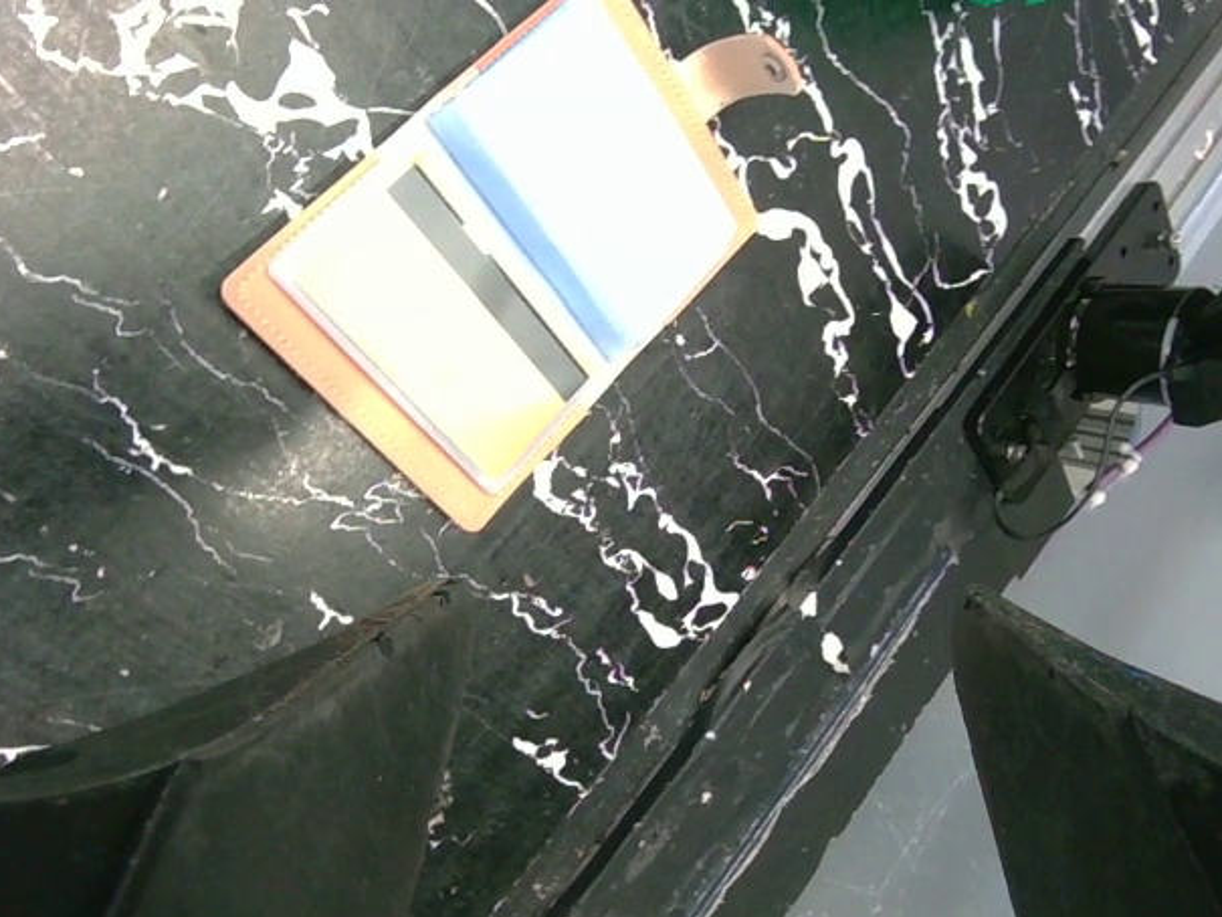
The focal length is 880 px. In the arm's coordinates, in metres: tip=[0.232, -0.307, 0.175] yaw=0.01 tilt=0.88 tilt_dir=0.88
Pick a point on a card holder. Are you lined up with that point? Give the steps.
Card holder: pixel (461, 293)
Where the gripper would land, going straight down: (400, 452)
Error right in the picture ≈ 0.020 m
Error up in the picture ≈ 0.048 m
Picture right, in the arm's axes = (cos(yaw), sin(yaw)) = (cos(0.01), sin(0.01)) = (1.000, 0.010)
Picture up, in the arm's axes = (-sin(yaw), cos(yaw)) = (-0.010, 1.000)
Move = error right * picture right + error up * picture up = 0.020 * (1.000, 0.010) + 0.048 * (-0.010, 1.000) = (0.020, 0.048) m
New position = tip + move = (0.232, -0.307) + (0.020, 0.048) = (0.252, -0.259) m
Distance to move = sqrt(0.020^2 + 0.048^2) = 0.052 m
Lined up (within 0.02 m)? 0.052 >= 0.02, so no
